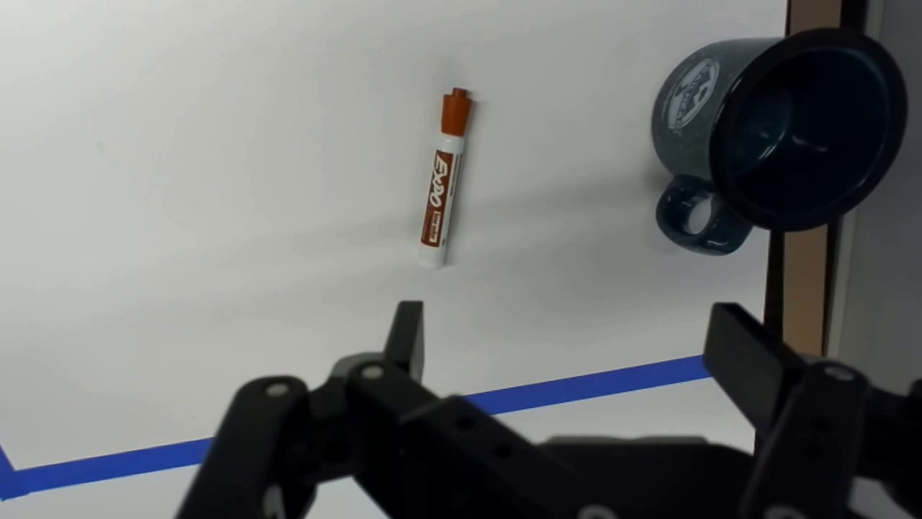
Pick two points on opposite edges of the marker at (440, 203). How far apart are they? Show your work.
Physical span ≈ 12.2 cm
Endpoints: (430, 266), (459, 89)
Span in pixels = √((459 - 430)² + (266 - 89)²) = 179 px
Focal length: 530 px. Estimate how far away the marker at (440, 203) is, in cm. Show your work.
Depth = focal length · physical span / span in pixels = 530 · 12.2 / 179 = 36.1 cm
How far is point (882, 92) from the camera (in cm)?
26.7
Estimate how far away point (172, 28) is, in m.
0.31
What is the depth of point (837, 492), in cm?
7.4
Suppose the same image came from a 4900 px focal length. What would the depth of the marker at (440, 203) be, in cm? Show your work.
Depth = focal length · physical span / span in pixels = 4900 · 12.2 / 179 = 334.0 cm
